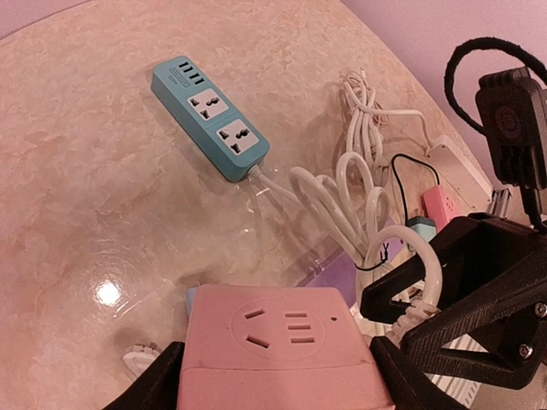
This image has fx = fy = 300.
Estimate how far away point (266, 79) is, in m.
0.390
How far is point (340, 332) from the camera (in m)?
0.091
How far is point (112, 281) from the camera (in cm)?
23.9
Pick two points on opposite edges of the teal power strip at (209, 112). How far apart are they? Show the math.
True size: about 5.7 cm
Opposite edges: (187, 133), (226, 98)
Size in the image = sqrt((226 - 187)^2 + (133 - 98)^2) = 52 px
